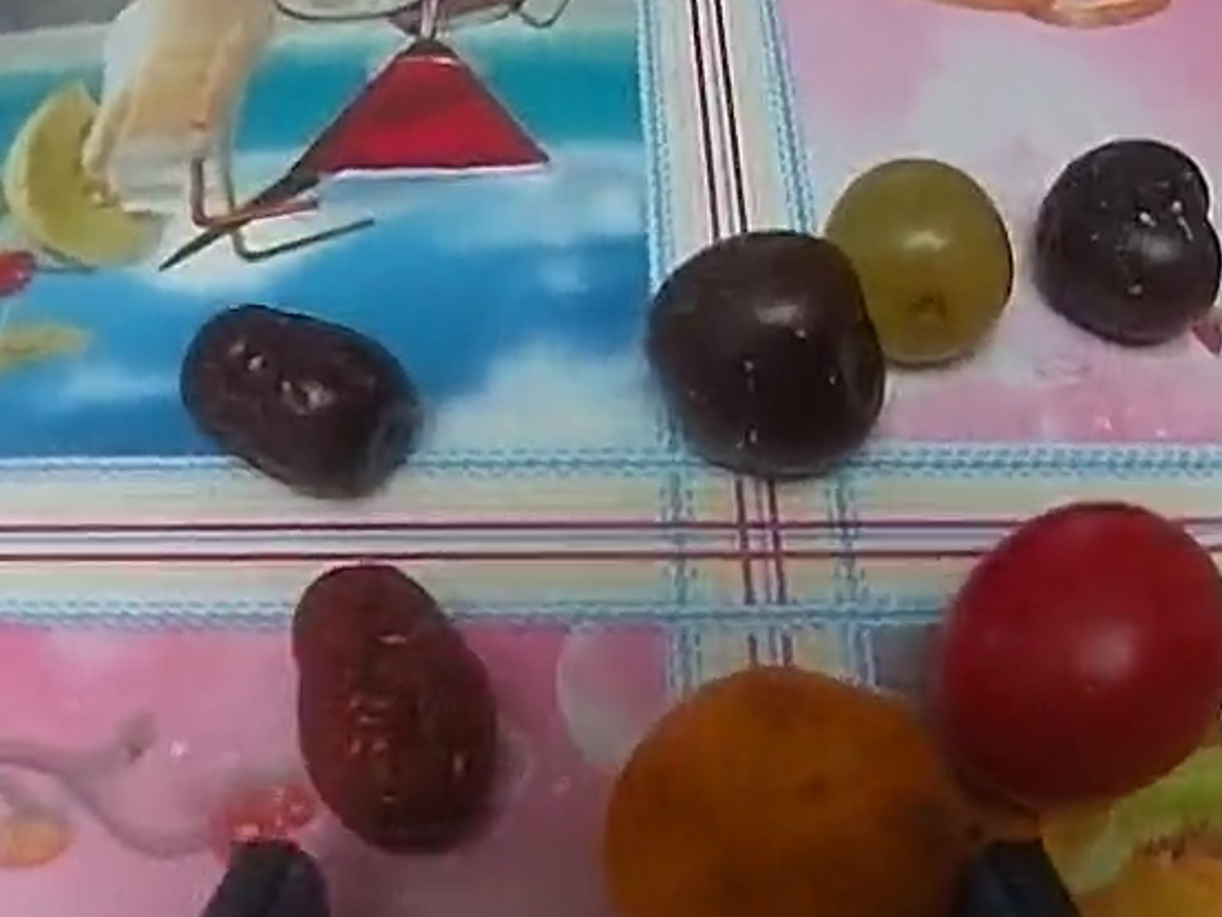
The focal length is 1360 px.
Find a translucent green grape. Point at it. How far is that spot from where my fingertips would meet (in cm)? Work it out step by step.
Where the fingertips would meet: pixel (629, 871), depth ≈ 13.1 cm
Translucent green grape: pixel (922, 259), depth ≈ 15.2 cm
Ahead = object depth - fingertip depth = 15.2 - 13.1 = 2.1 cm
Right of the fingertips ≈ 3.4 cm
Down from the fingertips ≈ -6.4 cm
Total distance = √(ahead² + right² + down²) = √(2.1² + 3.4² + (-6.4)²) = 7.5 cm
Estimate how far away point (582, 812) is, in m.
0.135
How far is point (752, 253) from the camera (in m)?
0.143
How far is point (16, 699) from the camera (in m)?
0.137
